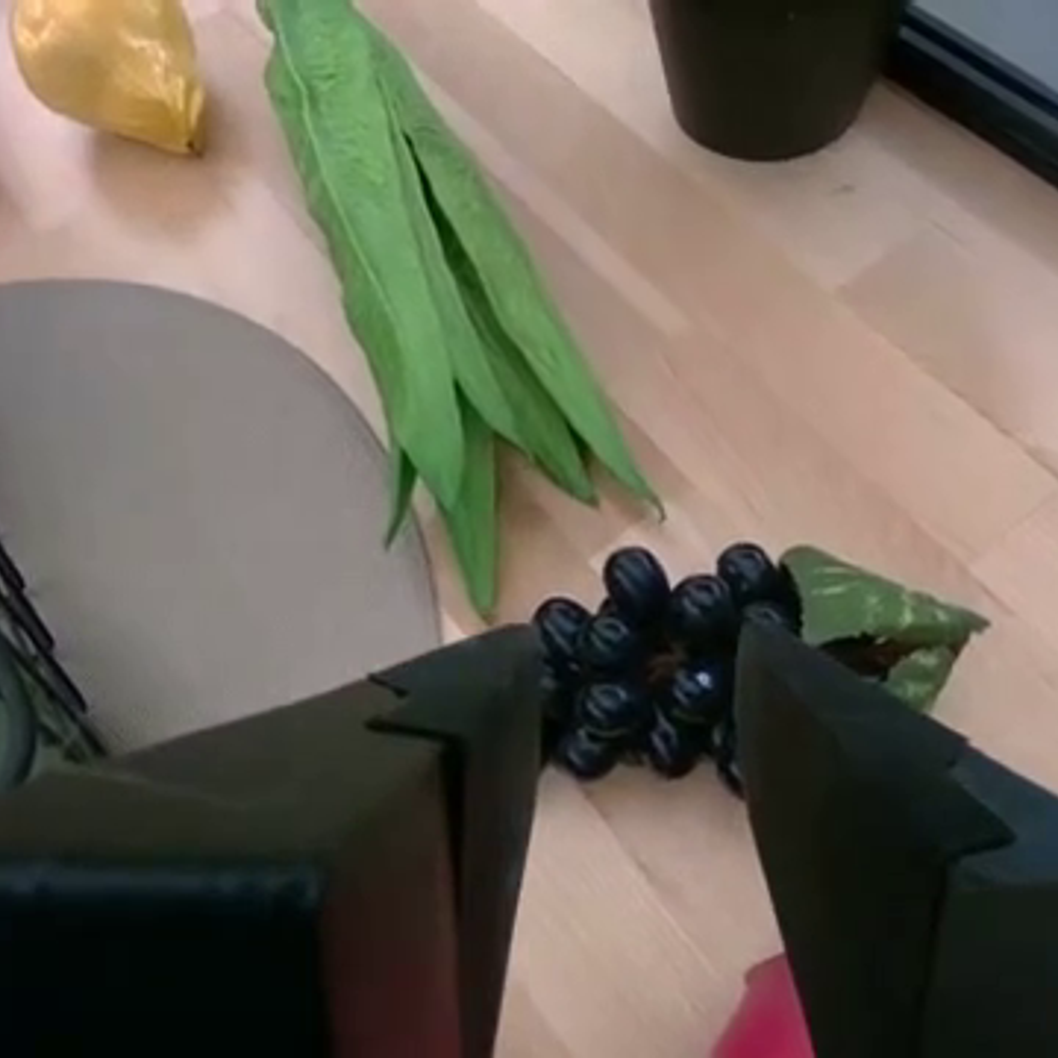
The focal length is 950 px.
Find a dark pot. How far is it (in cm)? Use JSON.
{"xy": [774, 60], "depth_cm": 35.6}
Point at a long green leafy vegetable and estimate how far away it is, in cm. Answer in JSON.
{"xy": [474, 354], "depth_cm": 32.2}
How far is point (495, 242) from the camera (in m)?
0.359
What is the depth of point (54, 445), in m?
0.379
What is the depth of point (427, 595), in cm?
33.3
